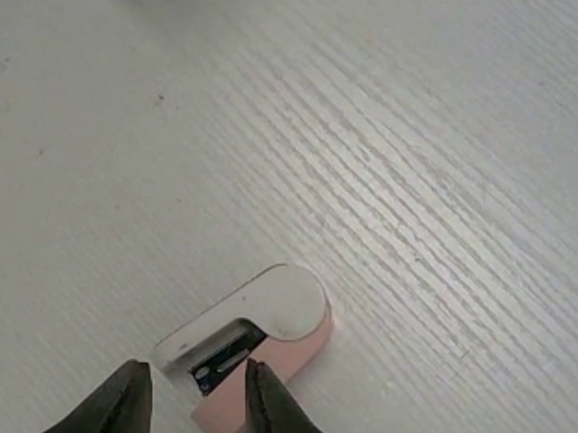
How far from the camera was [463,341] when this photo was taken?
0.866ft

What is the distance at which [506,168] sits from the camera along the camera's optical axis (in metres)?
0.275

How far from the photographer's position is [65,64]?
0.299 meters

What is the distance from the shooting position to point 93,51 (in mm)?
299

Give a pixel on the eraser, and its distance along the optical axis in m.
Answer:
(255, 329), 0.250 m

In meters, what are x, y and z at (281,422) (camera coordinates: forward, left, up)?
(0.107, 0.001, -0.031)

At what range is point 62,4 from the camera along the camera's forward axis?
11.99 inches

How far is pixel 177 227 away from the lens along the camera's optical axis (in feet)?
0.925

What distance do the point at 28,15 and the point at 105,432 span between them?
24.9cm

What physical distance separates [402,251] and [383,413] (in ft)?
0.195

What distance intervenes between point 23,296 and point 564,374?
0.206 metres

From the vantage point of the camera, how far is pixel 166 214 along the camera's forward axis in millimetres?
283

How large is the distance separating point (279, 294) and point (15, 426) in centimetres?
12.1

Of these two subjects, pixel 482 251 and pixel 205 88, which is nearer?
pixel 482 251

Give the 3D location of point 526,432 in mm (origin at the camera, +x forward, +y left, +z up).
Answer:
(256, -84, -76)

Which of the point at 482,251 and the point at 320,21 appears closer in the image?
the point at 482,251

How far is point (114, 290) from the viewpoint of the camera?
27.9 centimetres
